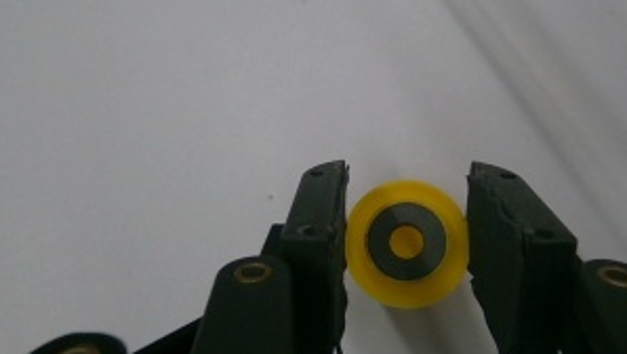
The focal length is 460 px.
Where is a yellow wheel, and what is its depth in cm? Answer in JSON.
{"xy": [405, 241], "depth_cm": 8.9}
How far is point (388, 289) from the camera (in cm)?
8.8
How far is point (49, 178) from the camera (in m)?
0.149
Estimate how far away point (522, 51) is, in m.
0.147
